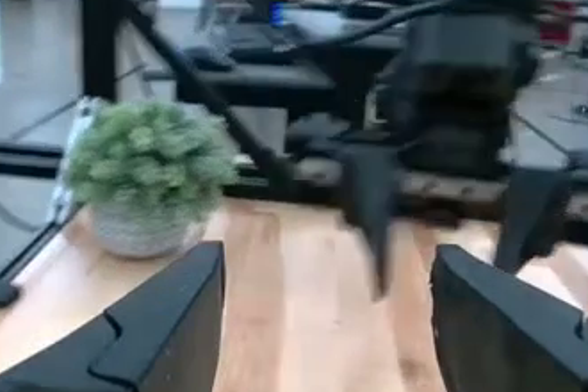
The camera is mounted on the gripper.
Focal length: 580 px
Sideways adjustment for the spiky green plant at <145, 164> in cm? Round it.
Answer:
left: 12
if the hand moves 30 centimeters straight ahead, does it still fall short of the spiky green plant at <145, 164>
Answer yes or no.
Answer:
yes
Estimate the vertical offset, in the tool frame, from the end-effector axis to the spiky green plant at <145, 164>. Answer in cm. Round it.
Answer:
down: 11
